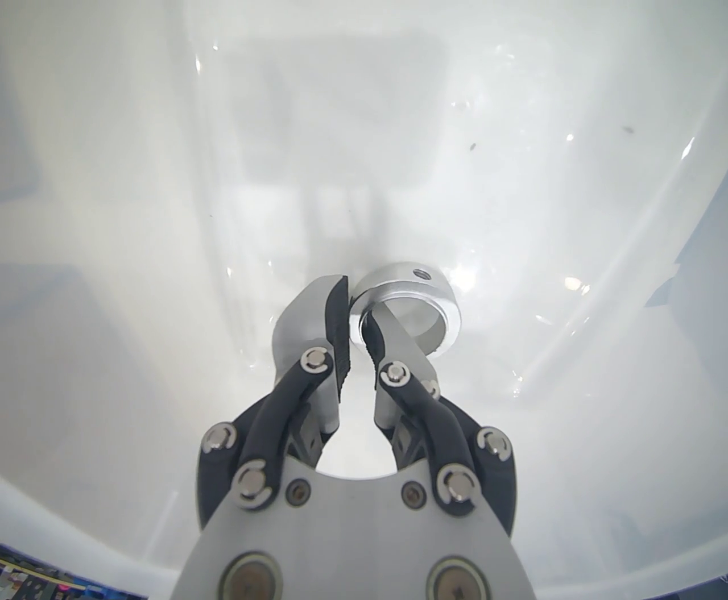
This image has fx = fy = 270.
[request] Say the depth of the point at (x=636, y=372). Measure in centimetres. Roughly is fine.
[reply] Around 15 centimetres.
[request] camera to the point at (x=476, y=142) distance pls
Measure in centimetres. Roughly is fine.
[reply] Around 9 centimetres.
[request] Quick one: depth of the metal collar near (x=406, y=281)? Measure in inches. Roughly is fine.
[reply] Around 4 inches.
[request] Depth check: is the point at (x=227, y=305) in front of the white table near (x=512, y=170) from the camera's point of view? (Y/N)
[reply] N.
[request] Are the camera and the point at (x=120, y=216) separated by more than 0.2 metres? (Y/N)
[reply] N.
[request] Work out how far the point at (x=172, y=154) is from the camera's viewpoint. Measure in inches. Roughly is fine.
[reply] Around 4 inches.
